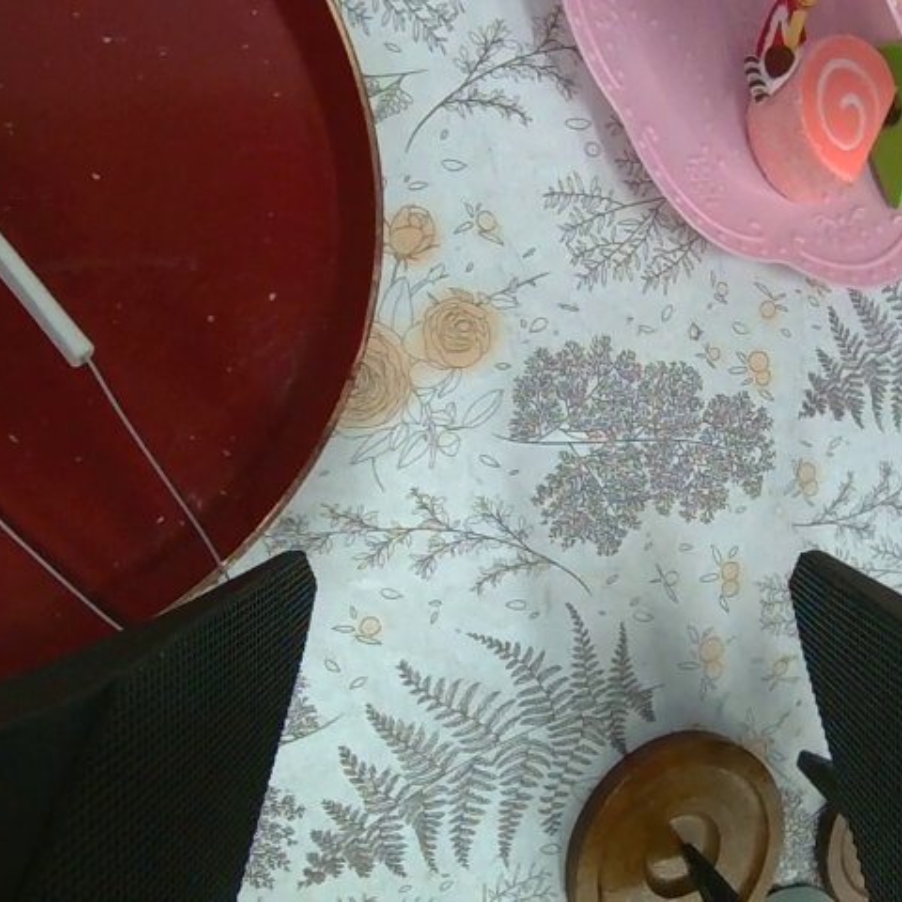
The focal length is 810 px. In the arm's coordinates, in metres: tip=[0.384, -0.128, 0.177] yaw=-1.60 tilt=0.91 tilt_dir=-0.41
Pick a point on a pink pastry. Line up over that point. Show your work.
Pink pastry: at (814, 121)
Where the gripper would land: (369, 489)
Gap right in the picture ≈ 0.168 m
Gap up in the picture ≈ 0.145 m
Picture right, in the arm's axes = (cos(yaw), sin(yaw)) = (cos(-1.60), sin(-1.60)) = (-0.029, -1.000)
Picture up, in the arm's axes = (-sin(yaw), cos(yaw)) = (1.000, -0.029)
Move = gap right * picture right + gap up * picture up = 0.168 * (-0.029, -1.000) + 0.145 * (1.000, -0.029) = (0.140, -0.172) m
Goal = tip + move = (0.384, -0.128) + (0.140, -0.172) = (0.524, -0.300) m
Length of the move = sqrt(0.140^2 + (-0.172)^2) = 0.222 m
Lined up already (within 0.02 m)? 0.222 >= 0.02, so no
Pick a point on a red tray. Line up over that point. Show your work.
Red tray: at (145, 123)
Where the gripper would land: (369, 489)
Gap right in the picture ≈ -0.072 m
Gap up in the picture ≈ 0.119 m
Picture right, in the arm's axes = (cos(yaw), sin(yaw)) = (cos(-1.60), sin(-1.60)) = (-0.029, -1.000)
Picture up, in the arm's axes = (-sin(yaw), cos(yaw)) = (1.000, -0.029)
Move = gap right * picture right + gap up * picture up = -0.072 * (-0.029, -1.000) + 0.119 * (1.000, -0.029) = (0.121, 0.069) m
Goal = tip + move = (0.384, -0.128) + (0.121, 0.069) = (0.505, -0.059) m
Length of the move = sqrt(0.121^2 + 0.069^2) = 0.139 m
Lined up already (within 0.02 m)? 0.139 >= 0.02, so no
